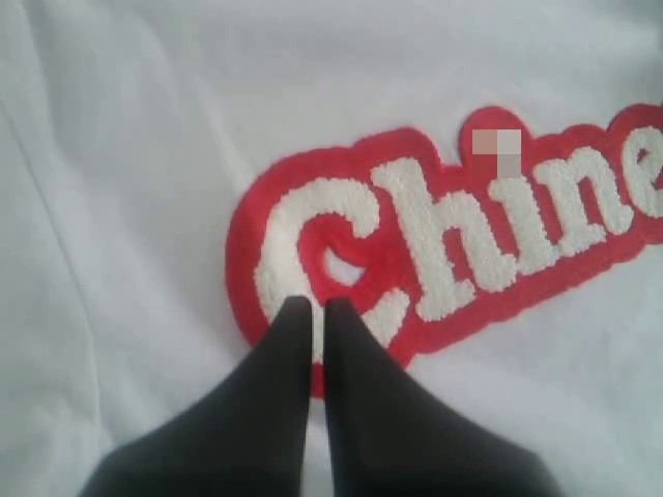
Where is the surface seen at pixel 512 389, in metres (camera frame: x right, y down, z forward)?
(0.071, 0.064, 0.200)

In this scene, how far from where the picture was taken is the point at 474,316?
199 millimetres

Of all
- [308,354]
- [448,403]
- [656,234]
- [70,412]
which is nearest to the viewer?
[308,354]

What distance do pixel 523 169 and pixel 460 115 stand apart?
0.121 ft

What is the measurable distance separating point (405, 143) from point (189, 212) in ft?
0.290

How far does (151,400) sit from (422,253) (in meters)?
0.106

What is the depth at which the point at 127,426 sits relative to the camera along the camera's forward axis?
14.9cm

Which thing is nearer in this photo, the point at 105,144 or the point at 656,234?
the point at 105,144

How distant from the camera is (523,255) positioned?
0.699 feet

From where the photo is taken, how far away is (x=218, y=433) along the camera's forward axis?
6.1 centimetres

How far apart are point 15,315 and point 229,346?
61 mm

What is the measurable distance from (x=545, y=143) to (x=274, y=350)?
0.608 ft

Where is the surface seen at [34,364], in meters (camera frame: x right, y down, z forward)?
(-0.082, 0.039, 0.144)

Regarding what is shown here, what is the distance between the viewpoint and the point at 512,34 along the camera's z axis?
0.231 meters

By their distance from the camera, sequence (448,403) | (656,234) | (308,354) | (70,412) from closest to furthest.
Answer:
(308,354), (70,412), (448,403), (656,234)

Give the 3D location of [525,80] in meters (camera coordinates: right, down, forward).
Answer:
(0.088, -0.065, 0.230)

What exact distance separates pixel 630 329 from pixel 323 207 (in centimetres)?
15.1

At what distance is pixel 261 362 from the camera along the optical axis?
83mm

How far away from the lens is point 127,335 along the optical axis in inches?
6.03

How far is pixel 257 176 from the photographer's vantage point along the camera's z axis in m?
0.176

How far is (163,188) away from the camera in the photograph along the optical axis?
0.164 m
